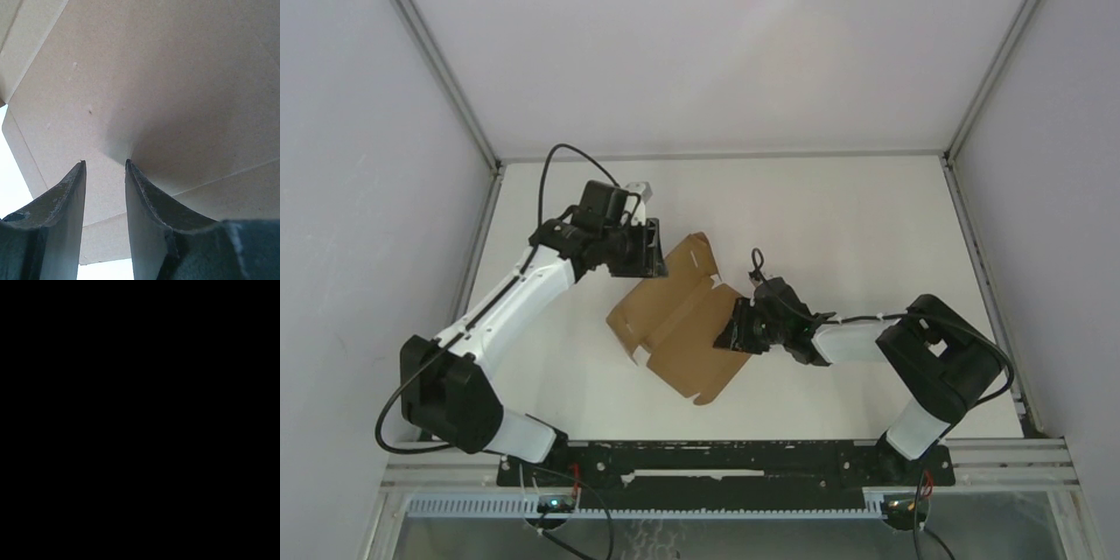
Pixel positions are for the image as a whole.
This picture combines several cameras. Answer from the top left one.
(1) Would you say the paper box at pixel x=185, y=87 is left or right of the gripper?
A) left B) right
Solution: B
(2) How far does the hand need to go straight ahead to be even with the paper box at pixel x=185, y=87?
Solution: 1.2cm
